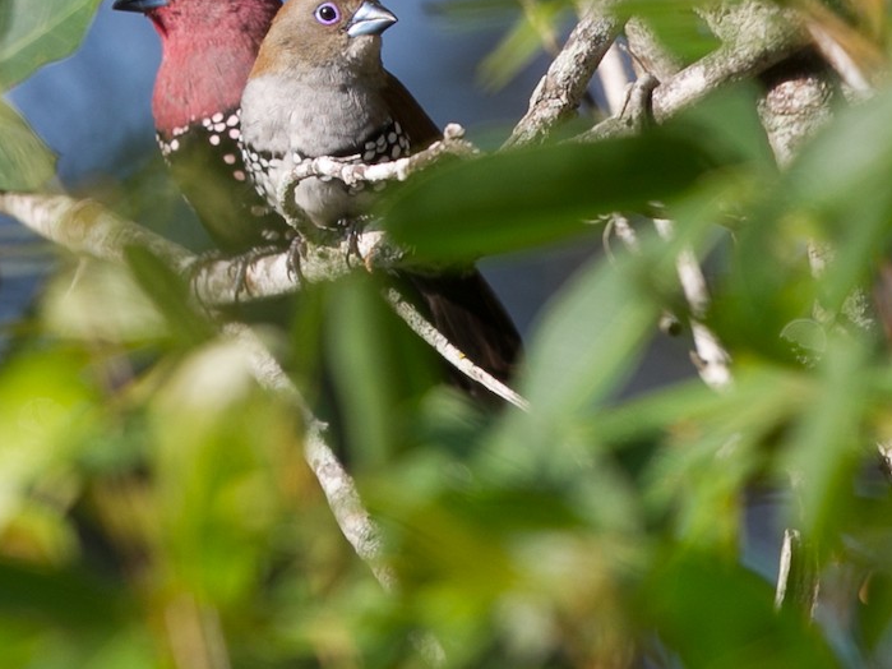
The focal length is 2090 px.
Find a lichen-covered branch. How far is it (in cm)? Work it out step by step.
Location: (318, 458)
Opposite edges: (241, 323), (394, 586)
Size in the image = sqrt((394 - 241)**2 + (586 - 323)**2) = 304 px
Actual size ~ 7.7 cm
Depth = focal length * actual size / size in the image = 2090 * 7.7 / 304 = 52.9 cm
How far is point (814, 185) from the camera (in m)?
0.354
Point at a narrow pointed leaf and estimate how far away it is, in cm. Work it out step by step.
Location: (540, 193)
Opposite edges: (387, 226), (708, 153)
Size in the image = sqrt((708 - 387)**2 + (226 - 153)**2) = 329 px
Actual size ~ 5.8 cm
Depth = focal length * actual size / size in the image = 2090 * 5.8 / 329 = 36.8 cm
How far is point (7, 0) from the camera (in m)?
0.623
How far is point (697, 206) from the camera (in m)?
0.366
